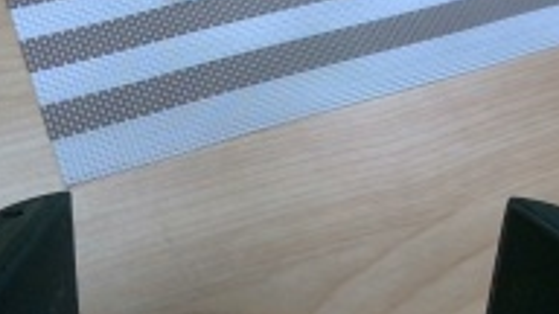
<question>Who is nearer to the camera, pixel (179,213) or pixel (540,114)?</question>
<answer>pixel (179,213)</answer>
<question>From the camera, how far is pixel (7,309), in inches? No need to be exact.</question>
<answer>3 in</answer>
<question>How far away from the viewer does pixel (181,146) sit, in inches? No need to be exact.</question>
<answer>7 in</answer>
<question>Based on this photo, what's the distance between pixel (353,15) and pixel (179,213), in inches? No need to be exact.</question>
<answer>3 in</answer>
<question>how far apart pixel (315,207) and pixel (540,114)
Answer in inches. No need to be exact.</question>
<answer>3 in</answer>
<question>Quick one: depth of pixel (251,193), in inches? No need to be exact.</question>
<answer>7 in</answer>
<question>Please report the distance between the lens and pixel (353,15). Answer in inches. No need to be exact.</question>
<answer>8 in</answer>
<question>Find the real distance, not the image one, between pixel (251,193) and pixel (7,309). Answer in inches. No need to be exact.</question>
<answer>4 in</answer>
